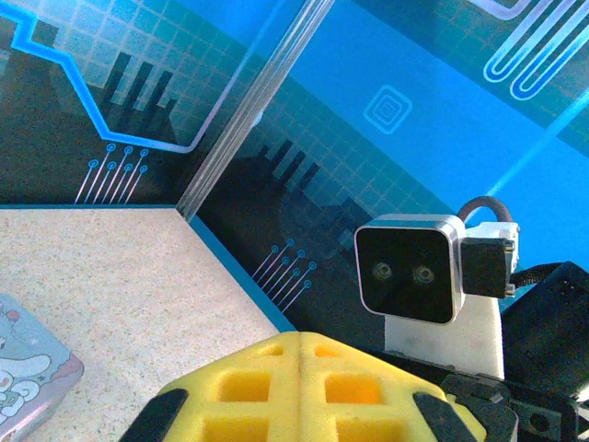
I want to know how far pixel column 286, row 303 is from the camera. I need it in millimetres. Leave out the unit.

818

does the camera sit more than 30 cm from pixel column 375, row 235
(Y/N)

N.

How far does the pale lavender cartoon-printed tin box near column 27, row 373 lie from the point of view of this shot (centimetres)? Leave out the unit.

33.5

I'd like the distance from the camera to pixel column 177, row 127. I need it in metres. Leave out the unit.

0.738

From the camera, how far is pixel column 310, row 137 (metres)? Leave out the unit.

0.775

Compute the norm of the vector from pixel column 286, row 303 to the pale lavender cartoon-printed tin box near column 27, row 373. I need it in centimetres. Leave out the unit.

53.9

